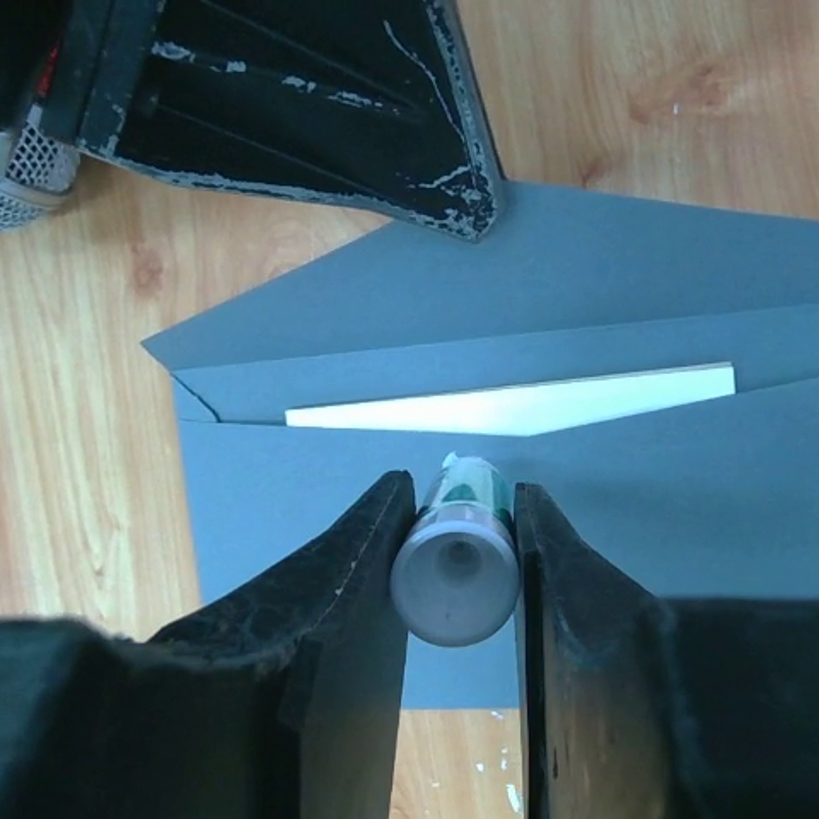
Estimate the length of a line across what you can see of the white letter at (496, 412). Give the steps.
True size ~ 11.4 cm
Edge pixels: (344, 429), (736, 387)
Size in the image = sqrt((736 - 344)**2 + (429 - 387)**2) = 394 px
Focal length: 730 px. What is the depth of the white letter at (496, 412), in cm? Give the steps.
Distance from the camera = focal length * true size / size in the image = 730 * 11.4 / 394 = 21.1 cm
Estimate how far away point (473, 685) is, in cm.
22.0
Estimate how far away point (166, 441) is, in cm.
23.4
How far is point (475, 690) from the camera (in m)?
0.22
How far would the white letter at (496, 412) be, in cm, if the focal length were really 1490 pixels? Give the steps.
Distance from the camera = focal length * true size / size in the image = 1490 * 11.4 / 394 = 43.1 cm
